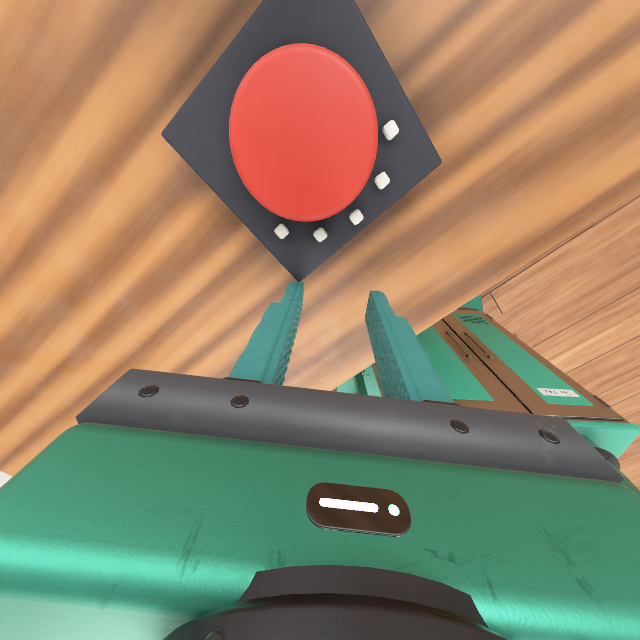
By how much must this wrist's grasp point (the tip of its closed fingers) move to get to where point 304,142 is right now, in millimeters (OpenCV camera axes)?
(-19, -75, -71)

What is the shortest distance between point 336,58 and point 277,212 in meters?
0.07

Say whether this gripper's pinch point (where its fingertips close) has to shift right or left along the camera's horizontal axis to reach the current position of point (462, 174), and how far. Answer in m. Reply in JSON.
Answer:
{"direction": "right", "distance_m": 0.098}

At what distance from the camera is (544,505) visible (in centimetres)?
5.4

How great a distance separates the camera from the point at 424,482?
0.06 m

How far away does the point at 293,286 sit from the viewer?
0.19 m

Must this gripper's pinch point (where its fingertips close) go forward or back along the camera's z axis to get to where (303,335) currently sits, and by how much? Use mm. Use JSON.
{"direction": "forward", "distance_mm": 65}

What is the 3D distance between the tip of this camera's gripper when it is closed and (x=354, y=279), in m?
0.05

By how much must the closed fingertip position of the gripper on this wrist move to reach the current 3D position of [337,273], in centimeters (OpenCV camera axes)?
(0.4, -2.7, 3.6)

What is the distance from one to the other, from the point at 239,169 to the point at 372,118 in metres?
0.07

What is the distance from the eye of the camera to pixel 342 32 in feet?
0.45

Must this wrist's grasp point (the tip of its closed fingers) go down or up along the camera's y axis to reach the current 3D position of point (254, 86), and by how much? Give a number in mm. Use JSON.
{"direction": "up", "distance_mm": 94}

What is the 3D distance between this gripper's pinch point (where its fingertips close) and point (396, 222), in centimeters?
8.6

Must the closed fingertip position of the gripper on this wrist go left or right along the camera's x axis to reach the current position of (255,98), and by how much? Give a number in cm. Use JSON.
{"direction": "left", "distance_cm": 4.2}

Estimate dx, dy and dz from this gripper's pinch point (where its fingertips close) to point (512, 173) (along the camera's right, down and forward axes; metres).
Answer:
(0.137, -0.099, 0.002)

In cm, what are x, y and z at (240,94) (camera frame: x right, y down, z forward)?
(-3.7, -10.6, 12.7)

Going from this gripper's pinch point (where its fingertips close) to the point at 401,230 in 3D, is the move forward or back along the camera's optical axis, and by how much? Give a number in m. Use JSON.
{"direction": "forward", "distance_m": 0.020}

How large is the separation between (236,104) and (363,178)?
7.0cm

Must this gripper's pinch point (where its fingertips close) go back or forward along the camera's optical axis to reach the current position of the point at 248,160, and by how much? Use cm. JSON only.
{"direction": "back", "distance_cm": 6.8}

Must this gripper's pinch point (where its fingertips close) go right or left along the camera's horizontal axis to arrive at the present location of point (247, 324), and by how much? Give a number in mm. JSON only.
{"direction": "left", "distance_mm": 83}
